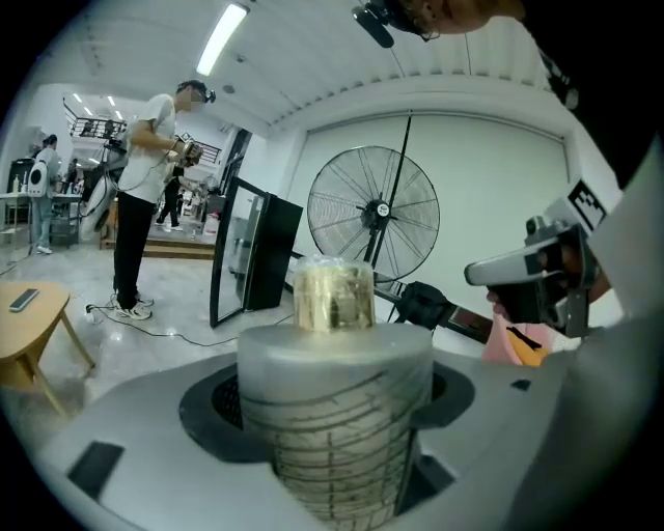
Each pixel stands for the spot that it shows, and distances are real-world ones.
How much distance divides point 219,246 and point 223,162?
7853 millimetres

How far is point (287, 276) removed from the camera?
2.13m

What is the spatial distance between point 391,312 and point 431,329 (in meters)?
0.36

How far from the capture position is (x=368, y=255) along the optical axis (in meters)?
0.92

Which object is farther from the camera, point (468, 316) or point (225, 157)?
point (225, 157)

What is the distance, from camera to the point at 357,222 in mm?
892

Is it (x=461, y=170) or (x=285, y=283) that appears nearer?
(x=461, y=170)

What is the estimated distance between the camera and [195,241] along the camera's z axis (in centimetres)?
231.7

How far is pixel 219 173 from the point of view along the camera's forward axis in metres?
5.65

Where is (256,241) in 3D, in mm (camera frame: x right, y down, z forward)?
(-600, -208, 1188)

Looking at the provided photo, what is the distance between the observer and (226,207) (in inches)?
31.39

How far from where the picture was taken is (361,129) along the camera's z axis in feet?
5.60

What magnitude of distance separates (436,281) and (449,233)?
0.46 meters

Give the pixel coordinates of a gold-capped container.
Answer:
(335, 403)

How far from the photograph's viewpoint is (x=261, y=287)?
137.7 centimetres

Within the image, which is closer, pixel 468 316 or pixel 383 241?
pixel 383 241

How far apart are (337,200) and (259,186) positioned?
2702mm

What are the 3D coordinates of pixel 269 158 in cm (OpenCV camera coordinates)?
(-123.2, -217.3, 264.1)
